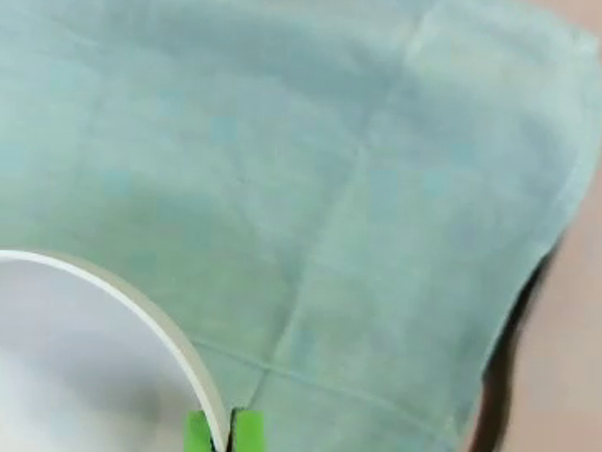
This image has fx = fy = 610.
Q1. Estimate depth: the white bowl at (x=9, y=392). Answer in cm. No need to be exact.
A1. Approximately 16 cm.

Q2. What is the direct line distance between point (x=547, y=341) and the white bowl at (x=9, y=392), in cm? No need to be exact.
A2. Approximately 22 cm.

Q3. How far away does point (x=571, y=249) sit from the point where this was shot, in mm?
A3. Approximately 250 mm.

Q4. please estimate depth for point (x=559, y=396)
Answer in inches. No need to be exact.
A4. It's roughly 10 in from the lens.

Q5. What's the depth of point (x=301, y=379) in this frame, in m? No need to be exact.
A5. Looks like 0.25 m.

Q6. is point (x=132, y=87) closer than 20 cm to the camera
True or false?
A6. False

